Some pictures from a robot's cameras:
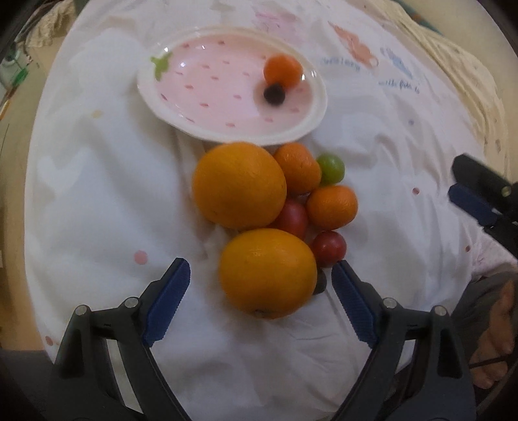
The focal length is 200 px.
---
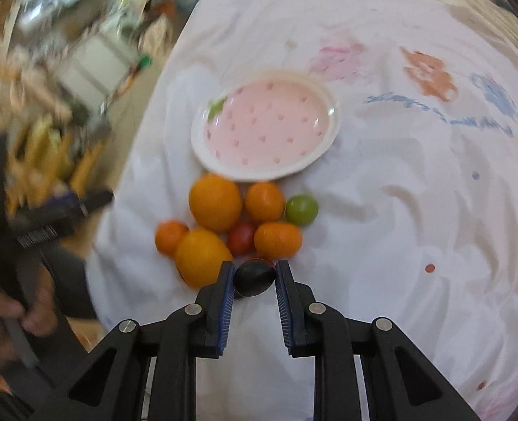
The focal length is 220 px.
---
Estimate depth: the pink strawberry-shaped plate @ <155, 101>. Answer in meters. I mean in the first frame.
0.133 m
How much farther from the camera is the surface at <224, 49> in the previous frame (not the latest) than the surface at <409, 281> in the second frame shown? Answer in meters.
0.029 m
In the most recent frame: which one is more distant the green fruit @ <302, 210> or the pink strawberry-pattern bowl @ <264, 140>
the pink strawberry-pattern bowl
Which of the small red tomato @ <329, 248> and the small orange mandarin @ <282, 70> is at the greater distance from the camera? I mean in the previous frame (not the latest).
the small orange mandarin
